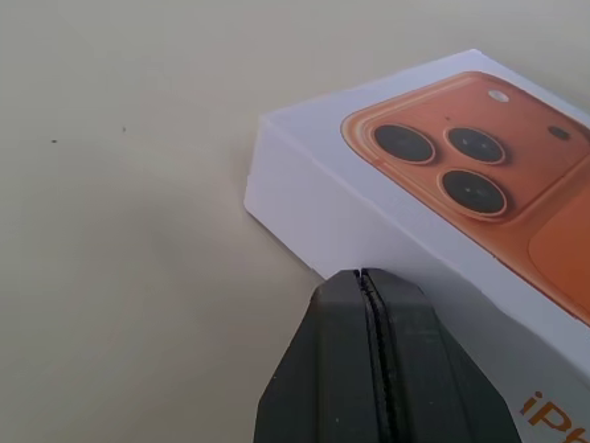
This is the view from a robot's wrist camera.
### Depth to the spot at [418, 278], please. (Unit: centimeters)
Approx. 9.7 cm.

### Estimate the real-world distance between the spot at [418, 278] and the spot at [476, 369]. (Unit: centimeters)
Approx. 2.8 cm.

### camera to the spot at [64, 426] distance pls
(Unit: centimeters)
Approx. 8.4 cm.

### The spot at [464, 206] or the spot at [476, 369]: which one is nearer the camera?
The spot at [476, 369].

